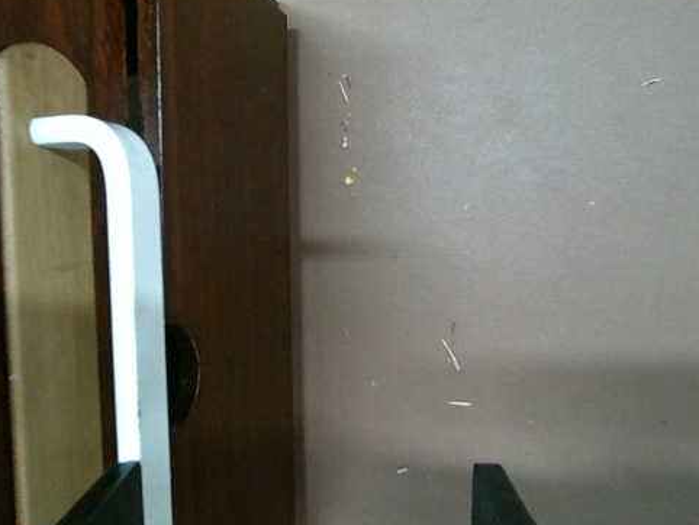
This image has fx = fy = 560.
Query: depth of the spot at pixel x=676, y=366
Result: approximately 241 millimetres
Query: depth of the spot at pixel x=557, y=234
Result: approximately 254 millimetres
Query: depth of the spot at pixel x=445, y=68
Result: approximately 266 millimetres
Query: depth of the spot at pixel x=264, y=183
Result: approximately 262 millimetres
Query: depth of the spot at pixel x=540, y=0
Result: approximately 250 millimetres
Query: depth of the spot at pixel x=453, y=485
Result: approximately 276 millimetres
